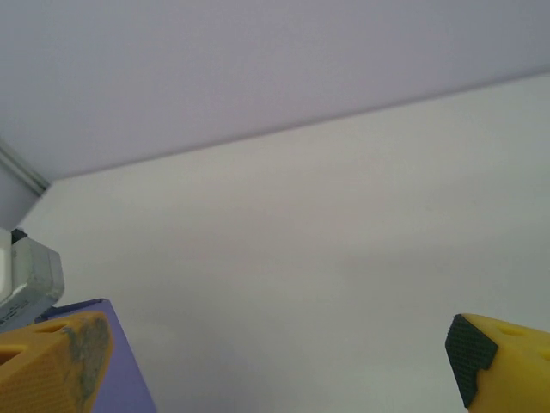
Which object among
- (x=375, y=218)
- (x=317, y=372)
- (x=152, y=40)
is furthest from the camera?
(x=152, y=40)

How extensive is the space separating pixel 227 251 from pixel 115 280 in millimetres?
183

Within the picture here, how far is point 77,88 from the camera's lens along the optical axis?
24.35 inches

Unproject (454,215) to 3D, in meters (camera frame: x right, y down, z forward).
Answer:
(0.206, 0.011, 0.388)

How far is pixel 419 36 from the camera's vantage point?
487 millimetres

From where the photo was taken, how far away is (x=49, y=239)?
0.645 meters

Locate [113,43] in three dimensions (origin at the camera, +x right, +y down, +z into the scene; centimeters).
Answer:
(-27.0, -26.8, 54.8)

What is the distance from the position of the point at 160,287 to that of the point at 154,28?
15.60 inches

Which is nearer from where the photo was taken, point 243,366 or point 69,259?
point 243,366

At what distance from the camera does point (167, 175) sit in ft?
2.165

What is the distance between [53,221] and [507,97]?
2.784 feet

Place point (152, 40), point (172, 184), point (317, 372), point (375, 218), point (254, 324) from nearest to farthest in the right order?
point (317, 372) < point (254, 324) < point (375, 218) < point (152, 40) < point (172, 184)

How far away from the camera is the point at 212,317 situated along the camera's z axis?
39.9 cm

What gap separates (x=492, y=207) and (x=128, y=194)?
609 millimetres

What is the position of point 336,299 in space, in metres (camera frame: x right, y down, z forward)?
(0.065, 0.102, 0.365)

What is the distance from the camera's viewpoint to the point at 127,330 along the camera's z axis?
42.8 cm

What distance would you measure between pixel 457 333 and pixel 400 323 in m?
0.258

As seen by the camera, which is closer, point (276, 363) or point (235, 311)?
point (276, 363)

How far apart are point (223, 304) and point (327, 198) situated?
0.199 meters

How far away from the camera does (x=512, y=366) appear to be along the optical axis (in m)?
0.070

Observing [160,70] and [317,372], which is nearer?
[317,372]

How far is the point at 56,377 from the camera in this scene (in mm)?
74

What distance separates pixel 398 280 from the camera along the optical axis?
356 millimetres
